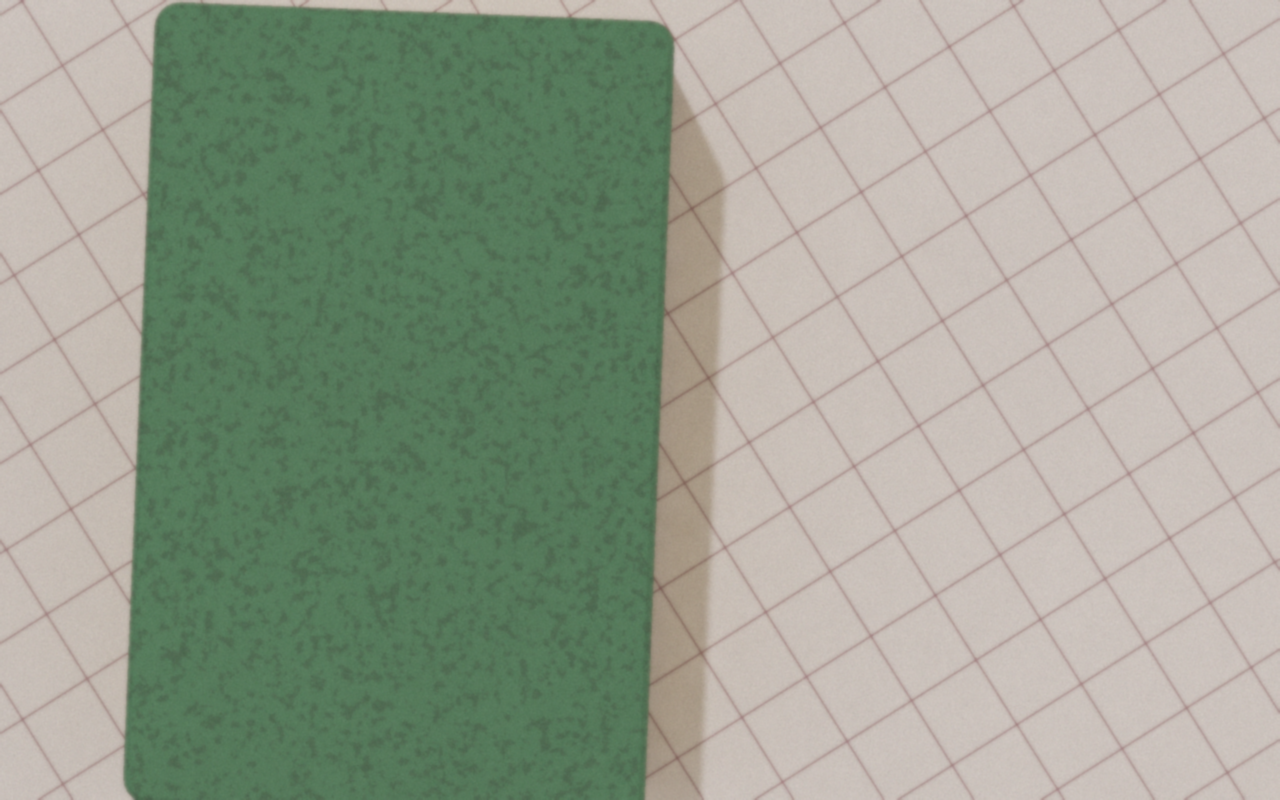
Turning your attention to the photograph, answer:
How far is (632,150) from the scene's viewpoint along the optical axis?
0.50m

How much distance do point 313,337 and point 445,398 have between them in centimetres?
2.0

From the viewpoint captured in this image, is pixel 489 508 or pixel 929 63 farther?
pixel 929 63

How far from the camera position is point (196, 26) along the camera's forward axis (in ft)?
1.63

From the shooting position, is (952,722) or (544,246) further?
(952,722)

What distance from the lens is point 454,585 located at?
0.50 meters

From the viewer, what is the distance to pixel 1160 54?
53.8cm

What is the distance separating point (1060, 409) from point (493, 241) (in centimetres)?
9.6

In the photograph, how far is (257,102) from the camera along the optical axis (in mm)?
498

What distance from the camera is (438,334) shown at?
49.7cm

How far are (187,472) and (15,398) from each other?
0.05m

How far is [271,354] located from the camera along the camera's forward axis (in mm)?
497

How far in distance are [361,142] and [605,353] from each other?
4.5 cm

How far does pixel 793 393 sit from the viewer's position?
1.764 ft

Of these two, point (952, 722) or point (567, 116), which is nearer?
point (567, 116)

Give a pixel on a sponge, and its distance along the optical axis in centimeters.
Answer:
(398,405), 49.7 centimeters

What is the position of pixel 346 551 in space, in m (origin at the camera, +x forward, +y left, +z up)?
(0.497, 0.041, -0.021)

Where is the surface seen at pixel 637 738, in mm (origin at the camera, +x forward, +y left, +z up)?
(496, 0, -47)
